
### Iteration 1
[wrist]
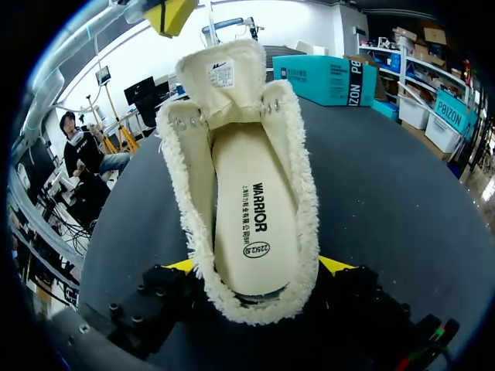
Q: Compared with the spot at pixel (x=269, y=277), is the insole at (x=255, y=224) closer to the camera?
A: no
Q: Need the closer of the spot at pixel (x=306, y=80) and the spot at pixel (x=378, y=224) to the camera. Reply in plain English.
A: The spot at pixel (x=378, y=224) is closest.
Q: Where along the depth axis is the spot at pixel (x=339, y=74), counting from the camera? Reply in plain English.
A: Maybe 29.0 centimetres.
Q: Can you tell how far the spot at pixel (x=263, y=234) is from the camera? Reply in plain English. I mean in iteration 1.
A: It's about 9.6 centimetres away.
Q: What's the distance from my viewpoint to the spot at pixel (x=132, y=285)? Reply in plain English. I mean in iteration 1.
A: Estimated at 10.2 centimetres.

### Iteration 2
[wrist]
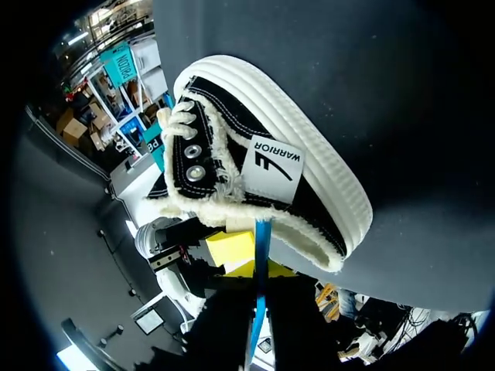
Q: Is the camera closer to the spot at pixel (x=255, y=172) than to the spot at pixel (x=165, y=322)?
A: yes
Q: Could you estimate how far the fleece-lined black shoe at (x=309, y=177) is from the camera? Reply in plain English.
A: 10.1 centimetres or so.
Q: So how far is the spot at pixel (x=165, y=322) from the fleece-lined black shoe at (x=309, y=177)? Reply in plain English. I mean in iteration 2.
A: About 179.5 centimetres apart.
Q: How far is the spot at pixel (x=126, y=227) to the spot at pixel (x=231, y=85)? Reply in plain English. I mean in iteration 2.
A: 332.9 centimetres
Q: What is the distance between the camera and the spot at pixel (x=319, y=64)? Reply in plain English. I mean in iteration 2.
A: That's 6.8 centimetres.
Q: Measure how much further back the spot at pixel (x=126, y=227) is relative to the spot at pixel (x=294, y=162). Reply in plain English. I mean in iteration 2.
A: That's about 216.6 centimetres.
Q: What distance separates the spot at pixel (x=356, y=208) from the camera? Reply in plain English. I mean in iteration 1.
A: About 13.9 centimetres.
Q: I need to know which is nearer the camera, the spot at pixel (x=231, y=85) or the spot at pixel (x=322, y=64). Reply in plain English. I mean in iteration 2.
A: the spot at pixel (x=322, y=64)
